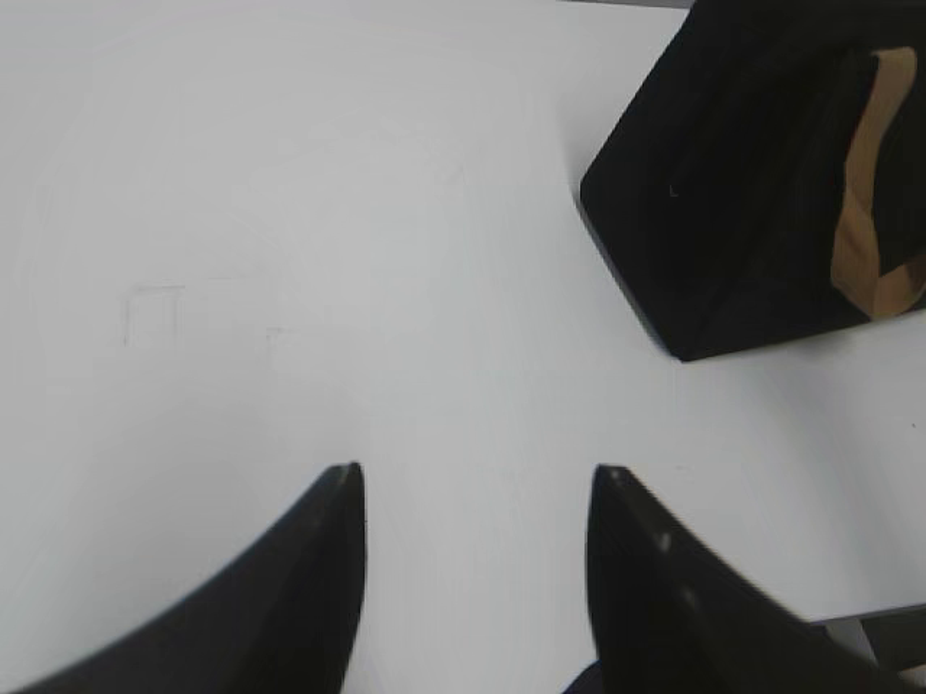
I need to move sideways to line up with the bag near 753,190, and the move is 12.3 centimetres right.
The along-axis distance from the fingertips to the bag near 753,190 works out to 21.7 centimetres.
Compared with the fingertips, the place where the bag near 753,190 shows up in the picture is higher.
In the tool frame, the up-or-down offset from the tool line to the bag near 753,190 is 1.9 centimetres up.
